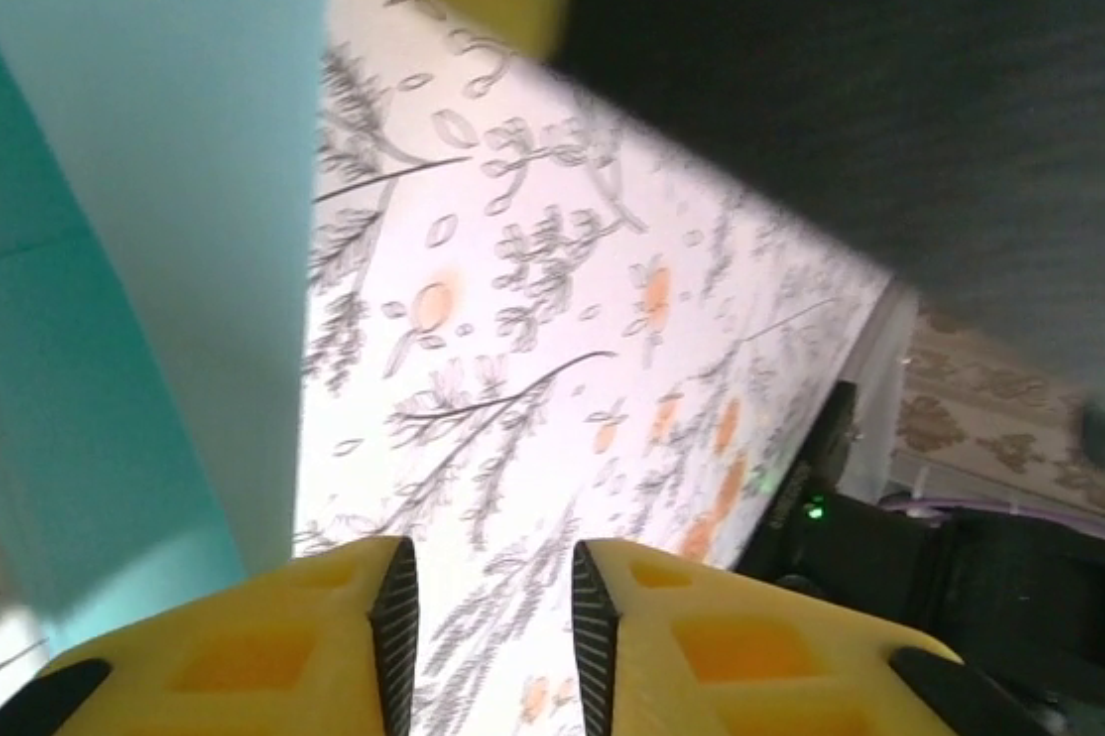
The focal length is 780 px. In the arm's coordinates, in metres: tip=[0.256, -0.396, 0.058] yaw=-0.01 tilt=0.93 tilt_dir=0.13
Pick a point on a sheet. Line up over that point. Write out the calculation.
Sheet: at (123, 209)
Where the gripper would land: (282, 464)
Offset right in the image ≈ -0.018 m
Offset up in the image ≈ 0.044 m
Image right, in the arm's axes = (cos(yaw), sin(yaw)) = (cos(-0.01), sin(-0.01)) = (1.000, -0.010)
Image up, in the arm's axes = (-sin(yaw), cos(yaw)) = (0.010, 1.000)
Move = offset right × image right + offset up × image up = -0.018 × (1.000, -0.010) + 0.044 × (0.010, 1.000) = (-0.018, 0.044) m
Target = tip + move = (0.256, -0.396) + (-0.018, 0.044) = (0.238, -0.352) m
Distance to move = √((-0.018)² + 0.044²) = 0.048 m
Lined up before moving (within 0.02 m)? 0.048 ≥ 0.02, so no
